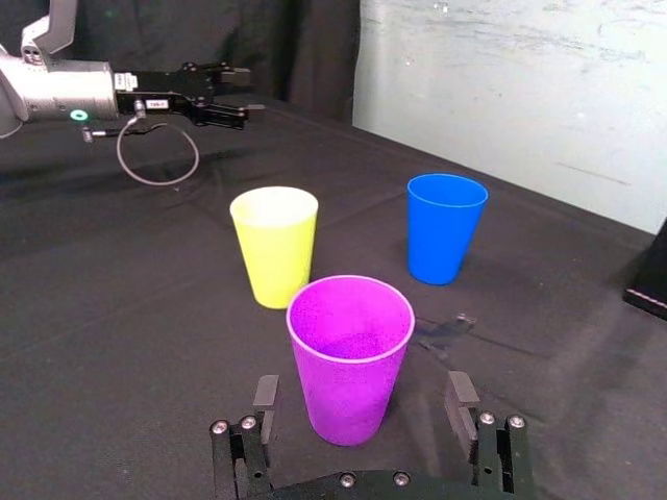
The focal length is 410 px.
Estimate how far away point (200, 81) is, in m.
0.45
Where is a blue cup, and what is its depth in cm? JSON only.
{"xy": [434, 249], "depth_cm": 33.4}
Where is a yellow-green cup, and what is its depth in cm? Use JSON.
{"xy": [281, 270], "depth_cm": 30.0}
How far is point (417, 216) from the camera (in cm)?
32.7
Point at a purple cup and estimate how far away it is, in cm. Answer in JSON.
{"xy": [350, 323], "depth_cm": 24.5}
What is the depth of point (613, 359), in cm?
29.2
